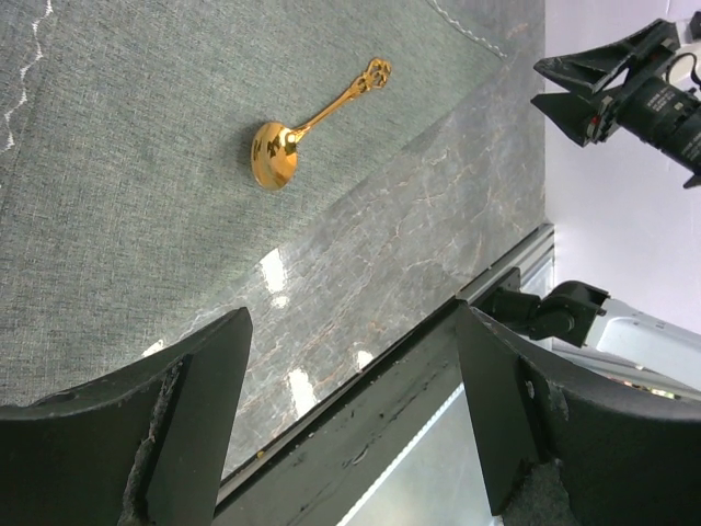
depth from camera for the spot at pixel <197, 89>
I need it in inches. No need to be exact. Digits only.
11

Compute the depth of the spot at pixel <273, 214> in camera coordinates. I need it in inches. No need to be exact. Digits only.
13

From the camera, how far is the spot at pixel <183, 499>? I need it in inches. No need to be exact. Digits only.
4

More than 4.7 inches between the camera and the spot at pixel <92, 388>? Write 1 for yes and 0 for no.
0

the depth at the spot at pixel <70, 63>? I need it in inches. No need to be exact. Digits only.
8

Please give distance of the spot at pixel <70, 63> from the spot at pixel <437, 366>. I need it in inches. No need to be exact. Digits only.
19

